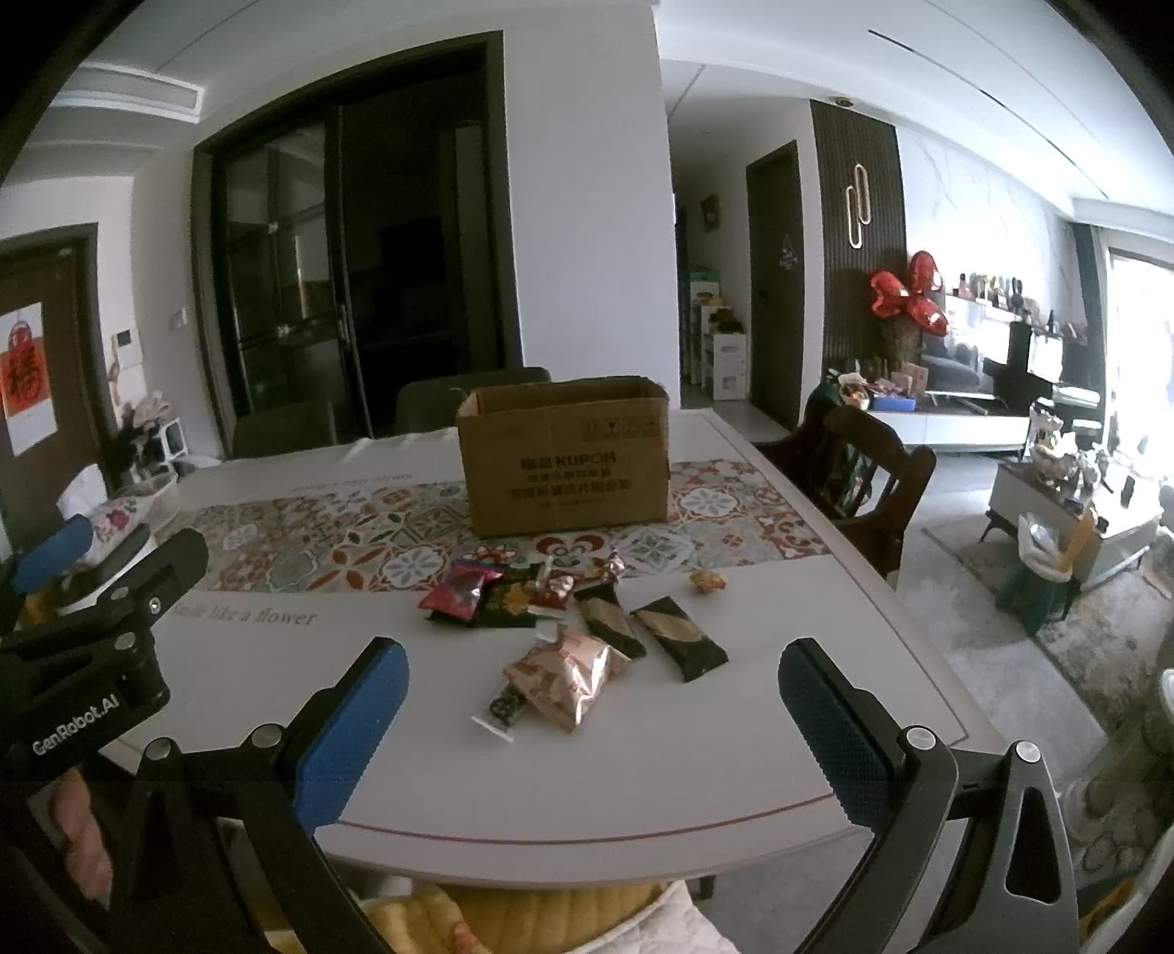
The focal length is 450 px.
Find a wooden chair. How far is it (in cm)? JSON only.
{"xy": [858, 475], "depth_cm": 72.5}
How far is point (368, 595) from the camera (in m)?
0.44
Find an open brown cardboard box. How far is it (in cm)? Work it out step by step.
Pixel: (565, 457)
Edge pixels: (463, 466), (668, 447)
Apparent size = √((668 - 463)² + (466 - 447)²) = 206 px
True size ≈ 22.7 cm
Depth = focal length × true size / apparent size = 450 × 22.7 / 206 = 49.6 cm
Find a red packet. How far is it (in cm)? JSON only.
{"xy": [453, 587], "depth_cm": 40.1}
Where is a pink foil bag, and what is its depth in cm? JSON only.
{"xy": [565, 674], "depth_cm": 30.0}
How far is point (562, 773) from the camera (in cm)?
25.7
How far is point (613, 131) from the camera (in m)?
1.24
